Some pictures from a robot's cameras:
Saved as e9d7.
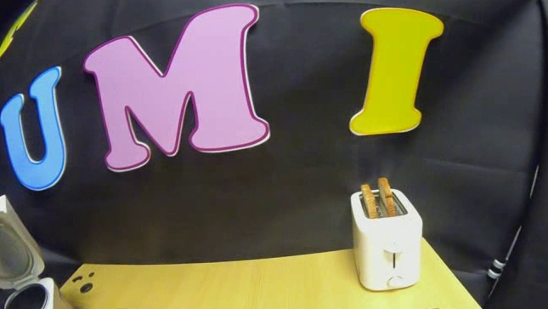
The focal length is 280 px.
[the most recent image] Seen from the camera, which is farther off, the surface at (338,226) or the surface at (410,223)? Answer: The surface at (338,226).
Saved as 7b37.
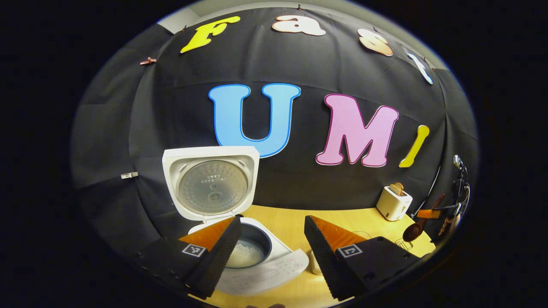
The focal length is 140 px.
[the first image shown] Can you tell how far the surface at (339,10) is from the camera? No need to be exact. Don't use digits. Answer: Forty-three centimetres.
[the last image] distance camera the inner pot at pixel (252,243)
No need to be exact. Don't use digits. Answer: Thirty-seven centimetres.
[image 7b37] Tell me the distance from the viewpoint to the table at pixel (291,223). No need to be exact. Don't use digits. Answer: Fifty-nine centimetres.
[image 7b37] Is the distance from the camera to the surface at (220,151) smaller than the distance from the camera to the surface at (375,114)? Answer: Yep.
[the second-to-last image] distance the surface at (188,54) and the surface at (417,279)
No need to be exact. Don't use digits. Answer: Sixty-four centimetres.
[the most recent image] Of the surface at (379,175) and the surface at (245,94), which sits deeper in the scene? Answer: The surface at (379,175).
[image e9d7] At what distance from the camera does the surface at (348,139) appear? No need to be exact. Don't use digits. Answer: Fifty-two centimetres.
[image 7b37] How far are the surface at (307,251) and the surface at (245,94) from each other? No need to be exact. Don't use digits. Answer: Seventy centimetres.
